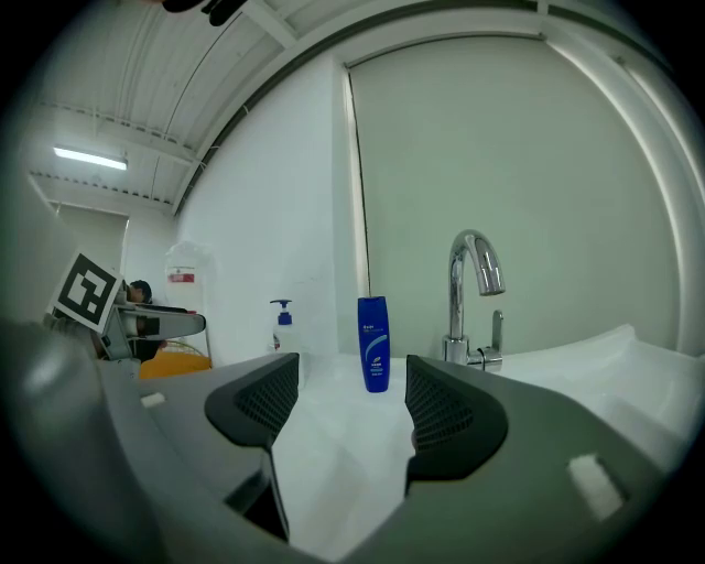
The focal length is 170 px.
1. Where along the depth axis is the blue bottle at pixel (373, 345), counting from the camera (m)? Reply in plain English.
The camera is 0.276 metres from the blue bottle at pixel (373, 345).
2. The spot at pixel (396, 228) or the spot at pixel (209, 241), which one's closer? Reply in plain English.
Should be the spot at pixel (396, 228).
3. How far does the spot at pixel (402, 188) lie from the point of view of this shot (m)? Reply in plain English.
Estimated at 0.499 metres.
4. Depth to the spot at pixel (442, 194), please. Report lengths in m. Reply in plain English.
I'd estimate 0.443 metres.
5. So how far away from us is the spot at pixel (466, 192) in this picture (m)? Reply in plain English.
Roughly 0.410 metres from the viewpoint.
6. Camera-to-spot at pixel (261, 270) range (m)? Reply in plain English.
0.566 metres from the camera.
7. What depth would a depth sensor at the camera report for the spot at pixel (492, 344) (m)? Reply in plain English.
I'd say 0.218 metres.
